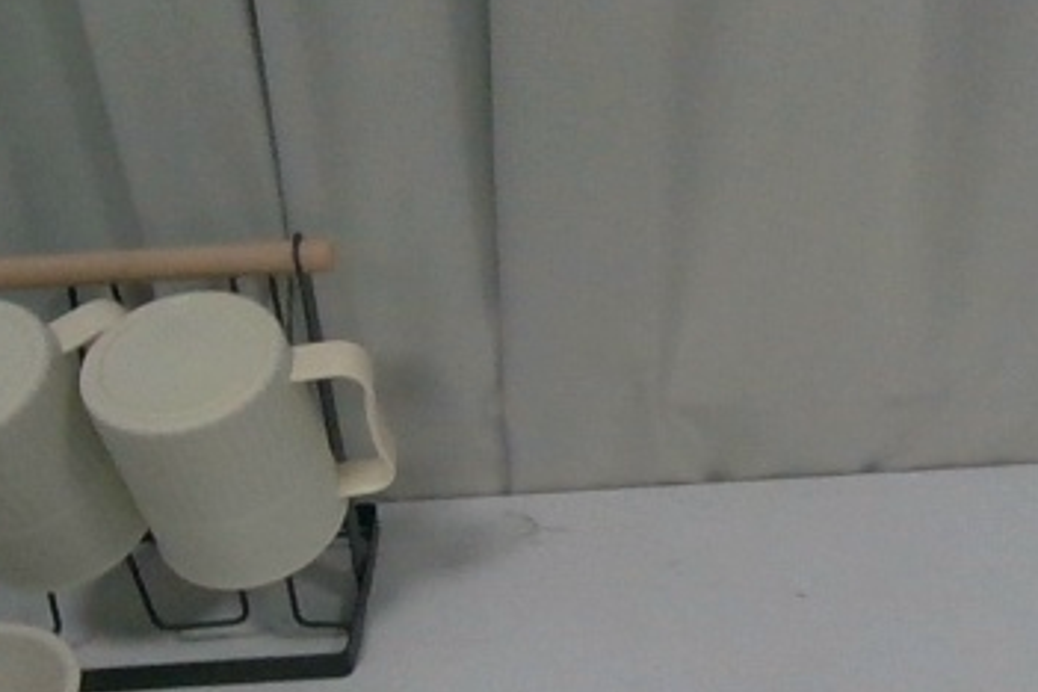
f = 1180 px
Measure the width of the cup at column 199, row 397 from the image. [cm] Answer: About 10.0 cm.
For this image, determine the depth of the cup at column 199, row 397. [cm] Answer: About 41.7 cm.
